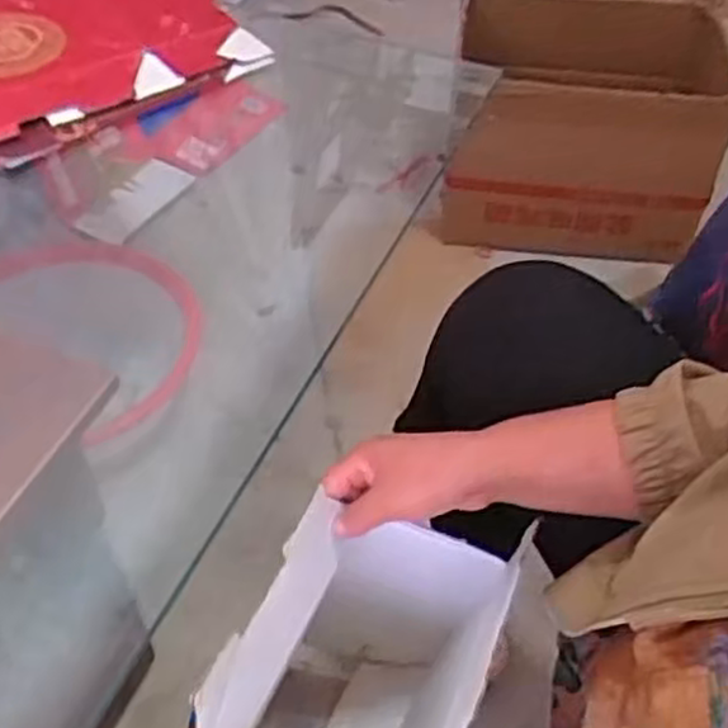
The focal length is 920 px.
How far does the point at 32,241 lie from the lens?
1.472 m

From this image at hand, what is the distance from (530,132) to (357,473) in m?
0.775

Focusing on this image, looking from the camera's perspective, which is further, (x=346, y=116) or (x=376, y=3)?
(x=376, y=3)

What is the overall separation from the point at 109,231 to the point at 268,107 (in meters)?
0.371

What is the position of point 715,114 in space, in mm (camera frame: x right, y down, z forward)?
(486, -344, 1253)

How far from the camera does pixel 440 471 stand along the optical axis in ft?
2.006

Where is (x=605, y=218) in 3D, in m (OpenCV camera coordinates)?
(0.371, -0.223, 1.397)

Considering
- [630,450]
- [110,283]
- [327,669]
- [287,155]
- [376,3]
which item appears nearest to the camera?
[630,450]

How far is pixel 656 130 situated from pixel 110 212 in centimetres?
87.0

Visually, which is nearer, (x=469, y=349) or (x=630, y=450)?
(x=630, y=450)

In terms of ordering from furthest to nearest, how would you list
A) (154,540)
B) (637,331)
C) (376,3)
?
(376,3) → (154,540) → (637,331)

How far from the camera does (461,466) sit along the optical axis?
61.1 centimetres

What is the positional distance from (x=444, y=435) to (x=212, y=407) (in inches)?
27.34

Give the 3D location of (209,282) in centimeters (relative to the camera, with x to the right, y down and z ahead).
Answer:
(-27.2, -14.4, 161.9)

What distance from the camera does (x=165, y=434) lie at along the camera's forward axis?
1201 mm

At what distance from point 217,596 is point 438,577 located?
353mm

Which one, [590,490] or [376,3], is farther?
[376,3]

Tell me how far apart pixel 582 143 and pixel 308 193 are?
0.513 metres

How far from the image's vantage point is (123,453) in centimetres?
114.0

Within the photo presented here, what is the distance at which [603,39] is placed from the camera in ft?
4.541

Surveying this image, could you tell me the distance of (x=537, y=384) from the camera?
2.425 ft

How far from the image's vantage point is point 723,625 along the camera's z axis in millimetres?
361

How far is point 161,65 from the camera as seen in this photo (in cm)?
94.1
